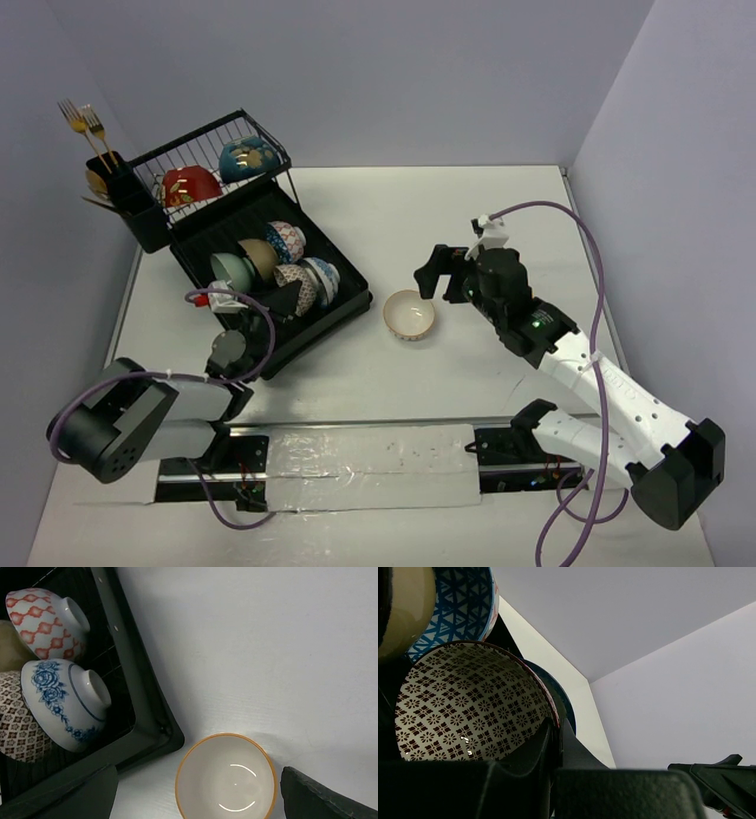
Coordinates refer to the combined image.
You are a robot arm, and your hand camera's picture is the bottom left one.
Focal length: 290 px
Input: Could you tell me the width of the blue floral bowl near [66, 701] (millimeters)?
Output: 104
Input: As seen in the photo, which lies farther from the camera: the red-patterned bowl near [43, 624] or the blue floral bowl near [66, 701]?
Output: red-patterned bowl
